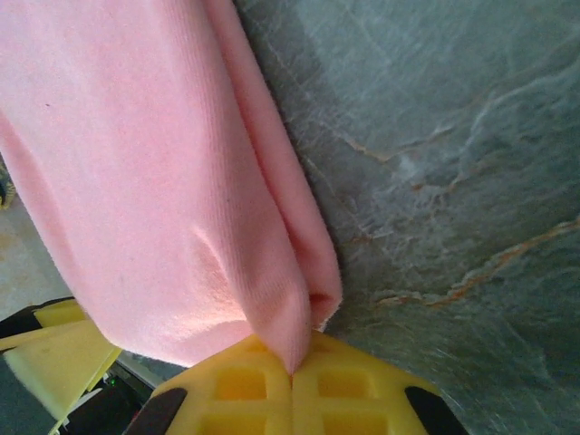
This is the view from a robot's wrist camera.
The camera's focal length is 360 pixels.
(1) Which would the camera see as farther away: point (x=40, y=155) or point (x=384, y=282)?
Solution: point (x=40, y=155)
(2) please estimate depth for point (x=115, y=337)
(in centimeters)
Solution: about 15.0 cm
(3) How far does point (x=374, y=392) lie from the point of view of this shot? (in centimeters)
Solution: about 6.5 cm
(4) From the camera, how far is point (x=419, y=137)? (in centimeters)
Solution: about 5.6 cm
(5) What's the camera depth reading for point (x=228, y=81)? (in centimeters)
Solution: about 6.7 cm
